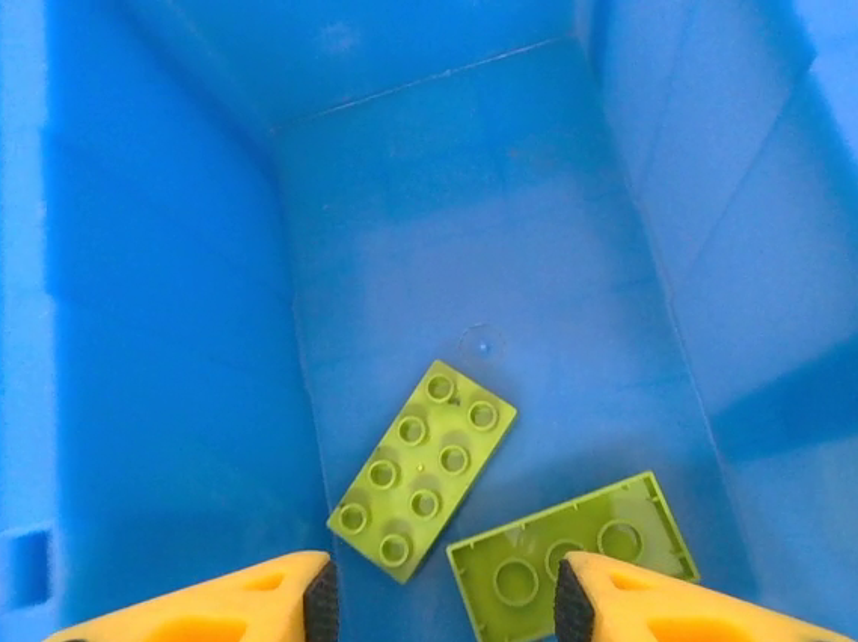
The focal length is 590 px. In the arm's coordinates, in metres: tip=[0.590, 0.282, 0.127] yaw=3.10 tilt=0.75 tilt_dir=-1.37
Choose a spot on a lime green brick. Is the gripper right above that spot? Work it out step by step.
Lime green brick: pixel (394, 513)
Going straight down, the gripper lands at: (510, 551)
Error right in the image ≈ -0.034 m
Error up in the image ≈ 0.011 m
Image right, in the arm's axes = (cos(yaw), sin(yaw)) = (cos(3.10), sin(3.10)) = (-0.999, 0.042)
Image up, in the arm's axes = (-sin(yaw), cos(yaw)) = (-0.042, -0.999)
Move = error right × image right + error up × image up = -0.034 × (-0.999, 0.042) + 0.011 × (-0.042, -0.999) = (0.034, -0.012) m
Goal = tip + move = (0.590, 0.282) + (0.034, -0.012) = (0.624, 0.270) m
Distance to move = √(0.034² + (-0.012)²) = 0.036 m
Lined up (within 0.02 m)? 0.036 ≥ 0.02, so no
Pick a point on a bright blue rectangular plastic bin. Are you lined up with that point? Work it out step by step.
Bright blue rectangular plastic bin: pixel (631, 210)
Going straight down, the gripper lands at: (510, 551)
Error right in the image ≈ 0.044 m
Error up in the image ≈ 0.110 m
Image right, in the arm's axes = (cos(yaw), sin(yaw)) = (cos(3.10), sin(3.10)) = (-0.999, 0.042)
Image up, in the arm's axes = (-sin(yaw), cos(yaw)) = (-0.042, -0.999)
Move = error right × image right + error up × image up = 0.044 × (-0.999, 0.042) + 0.110 × (-0.042, -0.999) = (-0.049, -0.108) m
Goal = tip + move = (0.590, 0.282) + (-0.049, -0.108) = (0.541, 0.174) m
Distance to move = √((-0.049)² + (-0.108)²) = 0.119 m
Lined up (within 0.02 m)? 0.119 ≥ 0.02, so no
